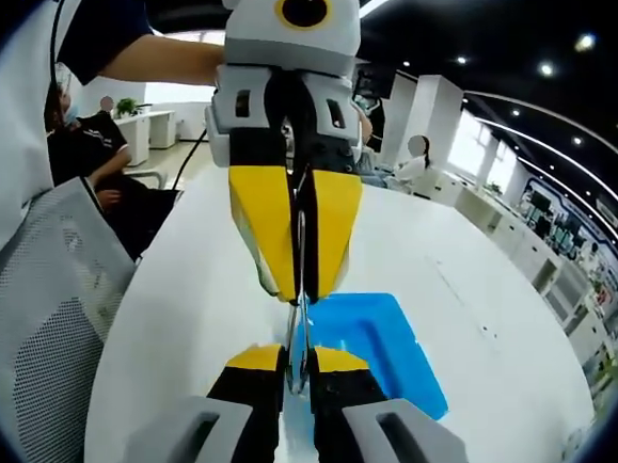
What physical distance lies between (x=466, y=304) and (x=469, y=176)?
5127 mm

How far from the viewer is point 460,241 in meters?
0.640

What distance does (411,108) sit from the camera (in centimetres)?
379.8

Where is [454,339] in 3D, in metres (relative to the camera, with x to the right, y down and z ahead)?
(0.238, 0.170, 0.279)

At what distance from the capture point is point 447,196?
2.790m

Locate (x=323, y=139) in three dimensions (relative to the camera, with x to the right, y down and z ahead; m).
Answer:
(0.007, -0.041, 0.095)

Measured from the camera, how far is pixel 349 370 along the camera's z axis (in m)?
0.077

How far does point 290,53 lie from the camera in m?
0.100

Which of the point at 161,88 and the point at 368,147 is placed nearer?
the point at 368,147

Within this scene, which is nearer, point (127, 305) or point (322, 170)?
point (322, 170)

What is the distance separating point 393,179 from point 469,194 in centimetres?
131.2

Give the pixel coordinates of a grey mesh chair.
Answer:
(47, 316)

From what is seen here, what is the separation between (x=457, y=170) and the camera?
394.4 centimetres

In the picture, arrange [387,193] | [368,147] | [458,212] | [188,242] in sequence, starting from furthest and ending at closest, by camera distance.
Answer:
[368,147]
[458,212]
[387,193]
[188,242]

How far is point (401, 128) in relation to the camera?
3.995 m

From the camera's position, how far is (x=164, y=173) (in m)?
0.938

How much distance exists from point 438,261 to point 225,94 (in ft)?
1.784

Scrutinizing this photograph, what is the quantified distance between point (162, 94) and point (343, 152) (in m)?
4.912
